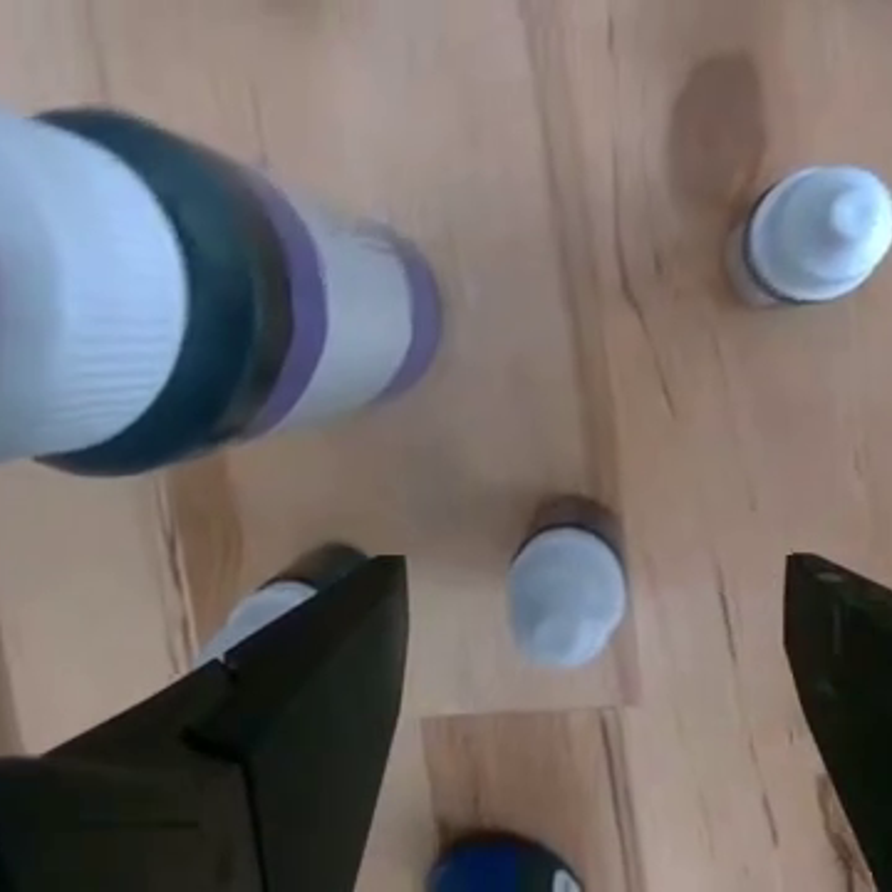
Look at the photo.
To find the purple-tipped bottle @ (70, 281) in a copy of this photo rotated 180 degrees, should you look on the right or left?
right
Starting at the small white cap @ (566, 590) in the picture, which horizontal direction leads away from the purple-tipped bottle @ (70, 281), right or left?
right
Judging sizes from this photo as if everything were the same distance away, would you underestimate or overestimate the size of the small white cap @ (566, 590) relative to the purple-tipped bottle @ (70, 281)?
underestimate
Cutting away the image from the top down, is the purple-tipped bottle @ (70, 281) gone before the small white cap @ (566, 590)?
yes
